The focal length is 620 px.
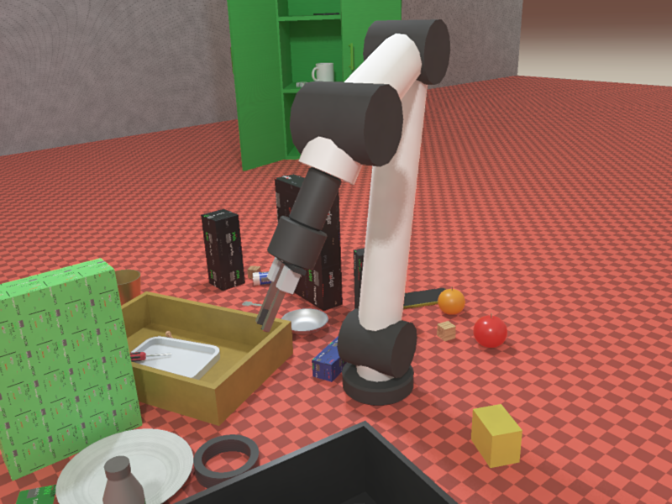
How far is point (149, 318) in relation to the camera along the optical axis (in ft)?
4.657

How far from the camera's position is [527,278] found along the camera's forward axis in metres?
1.590

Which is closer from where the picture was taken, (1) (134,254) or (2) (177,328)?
(2) (177,328)

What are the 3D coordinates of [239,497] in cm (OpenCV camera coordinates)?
(-12.2, 31.1, 78.6)

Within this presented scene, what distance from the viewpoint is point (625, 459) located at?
961 mm

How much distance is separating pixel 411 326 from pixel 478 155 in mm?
1904

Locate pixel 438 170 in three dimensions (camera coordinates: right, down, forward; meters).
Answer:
(0.437, -0.348, 2.635)

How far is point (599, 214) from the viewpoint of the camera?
80.02 inches

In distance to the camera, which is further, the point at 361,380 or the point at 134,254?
the point at 134,254

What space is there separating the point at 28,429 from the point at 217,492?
37.9cm

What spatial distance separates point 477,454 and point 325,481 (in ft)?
0.876

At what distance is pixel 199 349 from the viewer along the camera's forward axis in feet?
4.253

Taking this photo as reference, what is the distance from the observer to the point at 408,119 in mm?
1017

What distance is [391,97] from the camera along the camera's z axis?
0.778m

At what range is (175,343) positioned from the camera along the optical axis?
1.313m

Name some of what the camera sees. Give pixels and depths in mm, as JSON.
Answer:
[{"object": "cube", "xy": [446, 331], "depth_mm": 1304}, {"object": "bowl", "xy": [306, 320], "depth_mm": 1409}, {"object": "plate", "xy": [149, 460], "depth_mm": 989}]

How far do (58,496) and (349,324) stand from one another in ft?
1.731

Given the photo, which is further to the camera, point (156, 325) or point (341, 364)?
point (156, 325)
